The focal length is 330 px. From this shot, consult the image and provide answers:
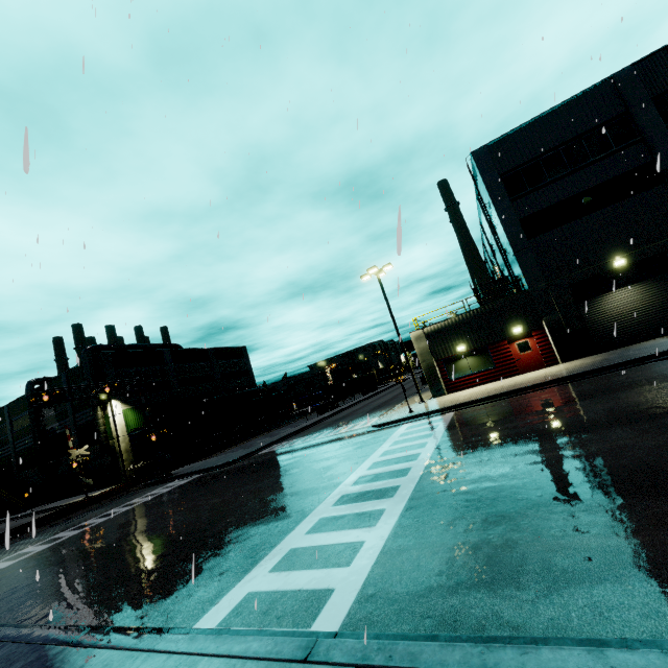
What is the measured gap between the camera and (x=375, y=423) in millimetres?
20406

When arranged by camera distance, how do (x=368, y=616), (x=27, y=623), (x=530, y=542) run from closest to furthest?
(x=368, y=616)
(x=530, y=542)
(x=27, y=623)

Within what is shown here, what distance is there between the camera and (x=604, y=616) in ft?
11.3

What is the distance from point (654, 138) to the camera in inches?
726

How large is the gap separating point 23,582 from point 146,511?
582 centimetres

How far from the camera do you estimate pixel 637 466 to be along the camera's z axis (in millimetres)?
6176

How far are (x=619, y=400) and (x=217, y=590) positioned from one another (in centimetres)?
1222

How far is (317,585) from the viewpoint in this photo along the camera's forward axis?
5.66 metres

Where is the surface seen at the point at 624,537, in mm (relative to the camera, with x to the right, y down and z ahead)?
(3889, 2716, 4469)

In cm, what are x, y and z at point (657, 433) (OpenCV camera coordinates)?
(701, 216, 725)

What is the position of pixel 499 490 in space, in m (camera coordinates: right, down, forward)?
(3.46, 3.26, 6.99)

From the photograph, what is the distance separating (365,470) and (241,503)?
5.00 meters

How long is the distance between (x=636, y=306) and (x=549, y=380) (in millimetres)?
8577

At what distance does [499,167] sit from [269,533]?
24.4m

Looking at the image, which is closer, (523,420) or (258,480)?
(523,420)

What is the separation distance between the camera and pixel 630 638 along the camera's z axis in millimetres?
3059

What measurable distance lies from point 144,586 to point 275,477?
25.5ft

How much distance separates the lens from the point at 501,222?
71.2ft

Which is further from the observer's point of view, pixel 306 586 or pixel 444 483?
pixel 444 483

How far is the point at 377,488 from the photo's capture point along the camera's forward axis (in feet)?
31.0

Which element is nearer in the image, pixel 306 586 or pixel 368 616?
pixel 368 616

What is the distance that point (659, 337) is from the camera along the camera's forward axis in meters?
18.3

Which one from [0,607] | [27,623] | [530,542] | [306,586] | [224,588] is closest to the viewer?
[530,542]
